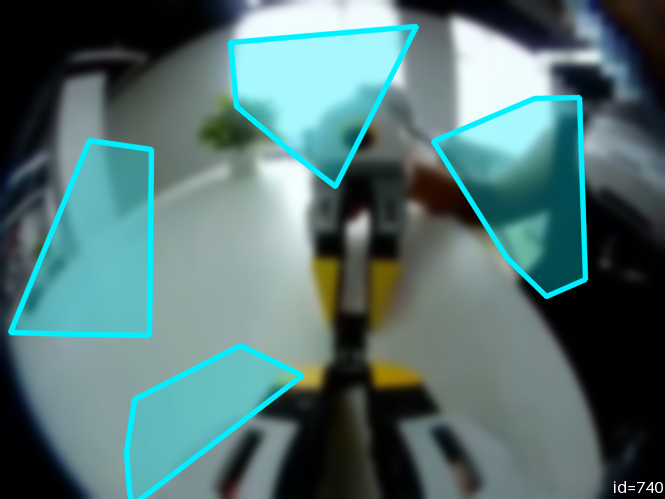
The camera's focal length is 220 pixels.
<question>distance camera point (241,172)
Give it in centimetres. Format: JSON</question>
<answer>{"answer_cm": 78.8}</answer>
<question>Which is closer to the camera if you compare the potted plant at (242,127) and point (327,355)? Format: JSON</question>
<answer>{"answer": "point (327,355)"}</answer>
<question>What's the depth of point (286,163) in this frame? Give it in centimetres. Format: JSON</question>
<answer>{"answer_cm": 89.4}</answer>
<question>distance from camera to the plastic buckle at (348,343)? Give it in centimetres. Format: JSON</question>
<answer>{"answer_cm": 13.6}</answer>
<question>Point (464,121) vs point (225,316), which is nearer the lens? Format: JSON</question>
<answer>{"answer": "point (225,316)"}</answer>
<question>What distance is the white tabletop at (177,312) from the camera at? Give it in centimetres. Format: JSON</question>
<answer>{"answer_cm": 16.3}</answer>
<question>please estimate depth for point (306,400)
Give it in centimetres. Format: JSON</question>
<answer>{"answer_cm": 7.2}</answer>
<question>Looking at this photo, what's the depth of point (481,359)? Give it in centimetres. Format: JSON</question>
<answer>{"answer_cm": 12.0}</answer>
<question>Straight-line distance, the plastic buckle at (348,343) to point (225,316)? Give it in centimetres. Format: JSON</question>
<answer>{"answer_cm": 10.6}</answer>
